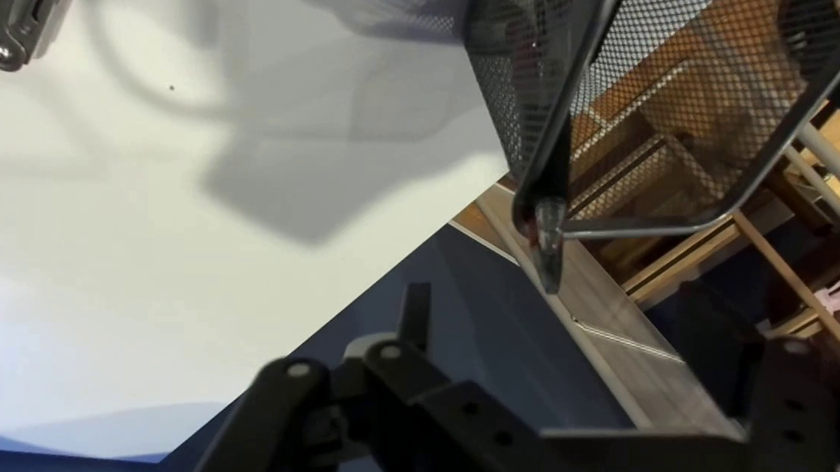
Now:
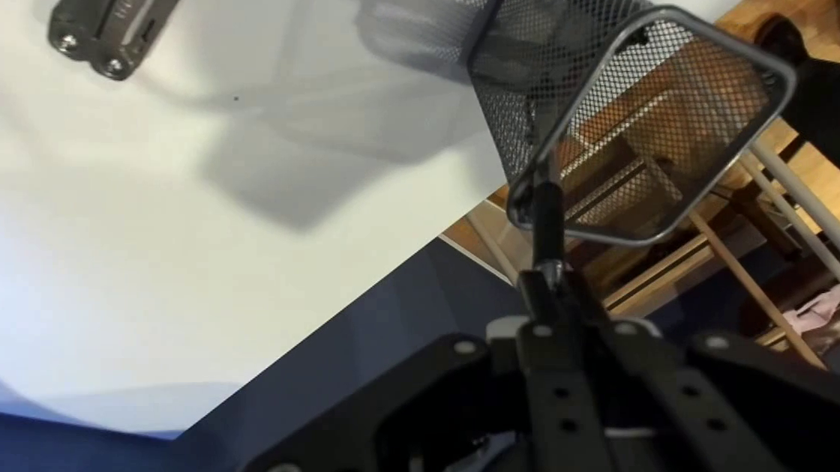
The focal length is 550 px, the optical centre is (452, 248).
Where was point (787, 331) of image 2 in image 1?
[819, 312]
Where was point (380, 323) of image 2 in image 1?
[388, 318]
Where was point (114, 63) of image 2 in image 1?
[1, 49]
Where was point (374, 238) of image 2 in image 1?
[360, 243]
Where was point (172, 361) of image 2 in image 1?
[145, 384]
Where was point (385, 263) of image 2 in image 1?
[375, 269]
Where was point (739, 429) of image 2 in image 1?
on the gripper
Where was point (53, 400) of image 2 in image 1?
[19, 430]
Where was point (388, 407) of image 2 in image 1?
on the gripper
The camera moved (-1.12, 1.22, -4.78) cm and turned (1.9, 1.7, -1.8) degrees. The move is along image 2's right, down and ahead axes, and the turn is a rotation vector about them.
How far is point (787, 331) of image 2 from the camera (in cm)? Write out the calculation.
Same point in image 1: (819, 312)
Lens distortion: small
Without the rotation = (819, 312) rotated by (-1.9, -1.7, 1.8) degrees = (795, 340)
Shift in y = 340 − 331 = 9 px, too small to triangulate
Depth ≈ 114.7 cm
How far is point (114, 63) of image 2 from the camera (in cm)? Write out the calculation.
Same point in image 1: (1, 49)
Lens distortion: small
Without the rotation = (1, 49) rotated by (-1.9, -1.7, 1.8) degrees = (-15, 50)
Shift in x = -15 − 114 = -129 px
Pixels from centre = -15 − 452 = -467 px
Depth = (focal length × move right − pixels from centre × move ahead) / shift = (550 × (-1.12) − (-467) × (-4.78)) / (-129) = (-616 − 2232.26) / (-129) = -2848.26 / (-129) = 22.1 cm
